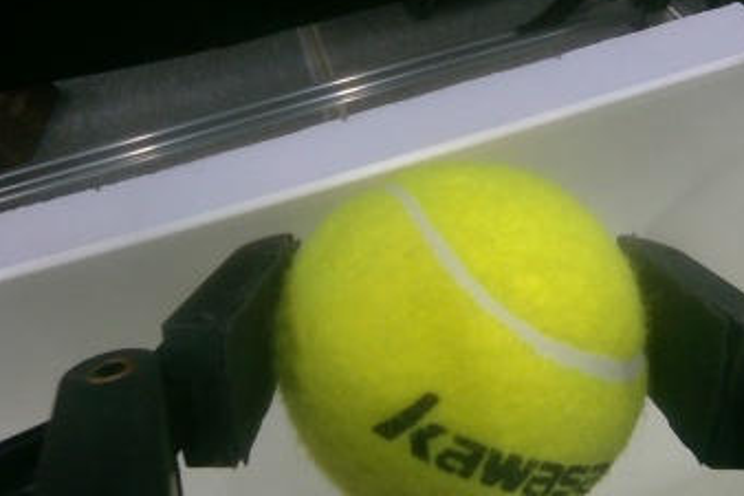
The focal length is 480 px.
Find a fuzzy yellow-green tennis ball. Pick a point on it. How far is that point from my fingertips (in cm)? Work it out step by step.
Where the fingertips would meet: pixel (448, 259), depth ≈ 11.2 cm
Fuzzy yellow-green tennis ball: pixel (463, 331), depth ≈ 6.6 cm
Forward = object depth - fingertip depth = 6.6 - 11.2 = -4.6 cm
Right of the fingertips ≈ -0.2 cm
Down from the fingertips ≈ 0.7 cm
Total distance = sqrt(forward^2 + right^2 + down^2) = sqrt((-4.6)^2 + (-0.2)^2 + 0.7^2) = 4.7 cm
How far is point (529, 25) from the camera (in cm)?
126.4
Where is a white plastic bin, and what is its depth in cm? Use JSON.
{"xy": [705, 142], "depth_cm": 15.1}
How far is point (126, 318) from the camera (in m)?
0.122
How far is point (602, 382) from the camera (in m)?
0.069
